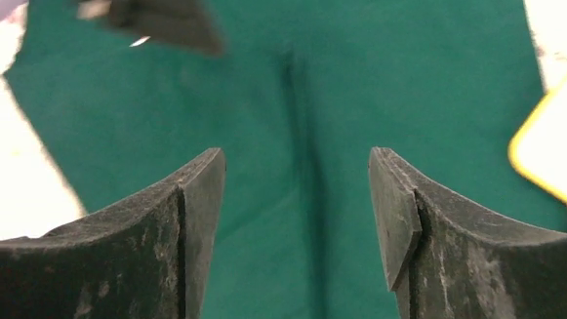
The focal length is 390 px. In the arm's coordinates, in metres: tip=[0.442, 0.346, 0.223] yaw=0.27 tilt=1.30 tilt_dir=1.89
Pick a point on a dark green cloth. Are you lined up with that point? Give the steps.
Dark green cloth: pixel (369, 12)
Spot straight below the gripper: (348, 220)
Gap right in the image ~ 0.034 m
Gap up in the image ~ 0.208 m
Image right, in the arm's axes = (cos(yaw), sin(yaw)) = (cos(0.27), sin(0.27)) = (0.964, 0.267)
Image up, in the arm's axes = (-sin(yaw), cos(yaw)) = (-0.267, 0.964)
Move = gap right * image right + gap up * image up = 0.034 * (0.964, 0.267) + 0.208 * (-0.267, 0.964) = (-0.023, 0.210) m
New position = tip + move = (0.442, 0.346) + (-0.023, 0.210) = (0.419, 0.556) m
Distance to move = sqrt((-0.023)**2 + 0.210**2) = 0.211 m
Lined up (within 0.02 m)? 0.211 >= 0.02, so no
